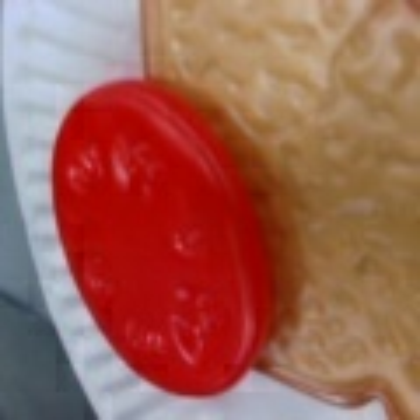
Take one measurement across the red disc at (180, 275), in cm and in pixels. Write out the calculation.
Physical size ≈ 6.3 cm
Opposite edges: (91, 97), (233, 382)
Size in the image = √((233 - 91)² + (382 - 97)²) = 318 px
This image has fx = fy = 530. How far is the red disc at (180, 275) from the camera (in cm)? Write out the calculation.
Distance from the camera = focal length × physical size / size in the image = 530 × 6.3 / 318 = 10.5 cm
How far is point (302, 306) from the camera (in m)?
0.101
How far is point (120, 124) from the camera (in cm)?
10.3
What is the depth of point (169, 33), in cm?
9.9
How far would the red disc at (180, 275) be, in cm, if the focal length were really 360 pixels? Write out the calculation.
Distance from the camera = focal length × physical size / size in the image = 360 × 6.3 / 318 = 7.1 cm
